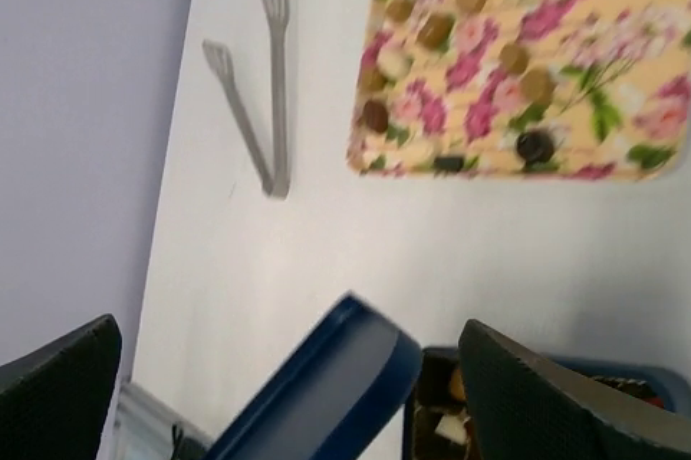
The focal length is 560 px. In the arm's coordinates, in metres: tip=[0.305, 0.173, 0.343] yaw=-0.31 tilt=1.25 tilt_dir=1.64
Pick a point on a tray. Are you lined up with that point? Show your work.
Tray: pixel (606, 22)
Spot straight below the gripper: (402, 342)
Gap right in the picture ≈ -0.001 m
Gap up in the picture ≈ 0.243 m
Picture right, in the arm's axes = (cos(yaw), sin(yaw)) = (cos(-0.31), sin(-0.31)) = (0.952, -0.305)
Picture up, in the arm's axes = (-sin(yaw), cos(yaw)) = (0.305, 0.952)
Move = gap right * picture right + gap up * picture up = -0.001 * (0.952, -0.305) + 0.243 * (0.305, 0.952) = (0.073, 0.232) m
Goal = tip + move = (0.305, 0.173) + (0.073, 0.232) = (0.378, 0.405) m
Length of the move = sqrt(0.073^2 + 0.232^2) = 0.243 m
Lined up (within 0.02 m)? 0.243 >= 0.02, so no
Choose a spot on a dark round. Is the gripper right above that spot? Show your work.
Dark round: pixel (533, 144)
Spot straight below the gripper: (402, 342)
Gap right in the picture ≈ -0.059 m (measured parallel to the ground, though from here the point appears right of the landing spot)
Gap up in the picture ≈ 0.164 m
Picture right, in the arm's axes = (cos(yaw), sin(yaw)) = (cos(-0.31), sin(-0.31)) = (0.952, -0.305)
Picture up, in the arm's axes = (-sin(yaw), cos(yaw)) = (0.305, 0.952)
Move = gap right * picture right + gap up * picture up = -0.059 * (0.952, -0.305) + 0.164 * (0.305, 0.952) = (-0.006, 0.174) m
Goal = tip + move = (0.305, 0.173) + (-0.006, 0.174) = (0.299, 0.347) m
Length of the move = sqrt((-0.006)^2 + 0.174^2) = 0.174 m
Lined up (within 0.02 m)? 0.174 >= 0.02, so no
